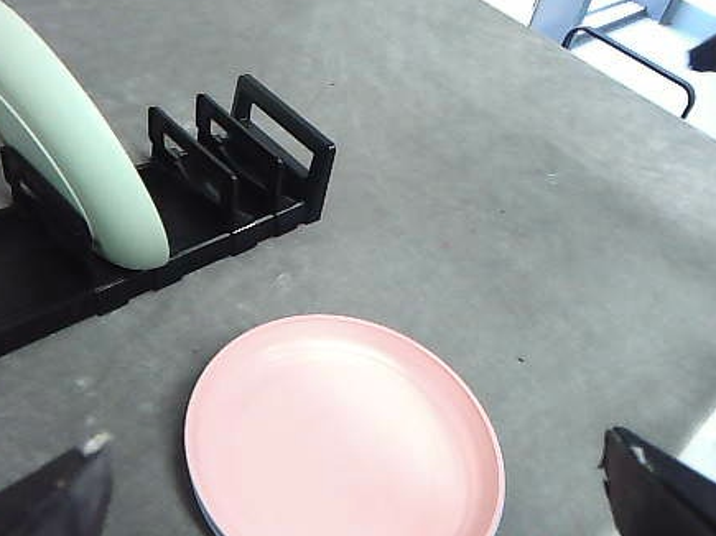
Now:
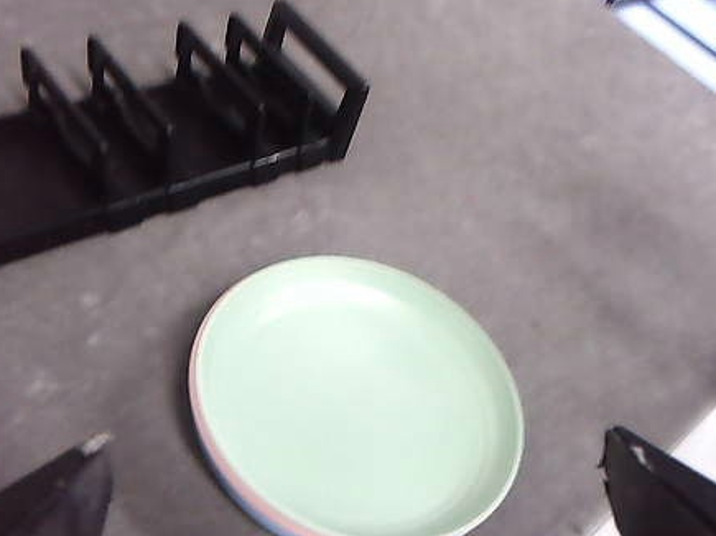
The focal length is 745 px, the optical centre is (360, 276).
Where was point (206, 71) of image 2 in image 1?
[179, 150]
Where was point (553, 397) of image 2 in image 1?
[545, 428]
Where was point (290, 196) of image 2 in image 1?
[270, 261]
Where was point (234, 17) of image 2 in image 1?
[202, 96]
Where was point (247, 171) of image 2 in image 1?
[227, 242]
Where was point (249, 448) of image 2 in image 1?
[250, 510]
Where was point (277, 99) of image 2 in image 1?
[249, 169]
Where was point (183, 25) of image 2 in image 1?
[153, 109]
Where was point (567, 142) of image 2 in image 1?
[534, 179]
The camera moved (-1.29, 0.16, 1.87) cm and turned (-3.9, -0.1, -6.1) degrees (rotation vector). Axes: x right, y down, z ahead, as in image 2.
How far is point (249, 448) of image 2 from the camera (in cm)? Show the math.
In image 1: (250, 510)
Lens distortion: small
Corrected for the turn = (250, 510) rotated by (3.9, 0.1, 6.1) degrees = (232, 443)
Shift in x = 232 - 249 = -17 px
Pixels from centre = 232 - 360 = -128 px
Depth = (focal length * move right - pixels from centre * move ahead) / shift = (745 * (-1.29) - (-128) * 1.87) / (-17) = (-961.05 - (-239.36)) / (-17) = -721.69 / (-17) = 42.5 cm
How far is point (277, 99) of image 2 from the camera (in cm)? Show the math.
In image 1: (249, 169)
Lens distortion: small
Corrected for the turn = (249, 169) rotated by (3.9, 0.1, 6.1) degrees = (264, 105)
Shift in x = 264 - 277 = -13 px
Pixels from centre = 264 - 360 = -96 px
Depth = (focal length * move right - pixels from centre * move ahead) / shift = (745 * (-1.29) - (-96) * 1.87) / (-13) = (-961.05 - (-179.52)) / (-13) = -781.53 / (-13) = 60.1 cm
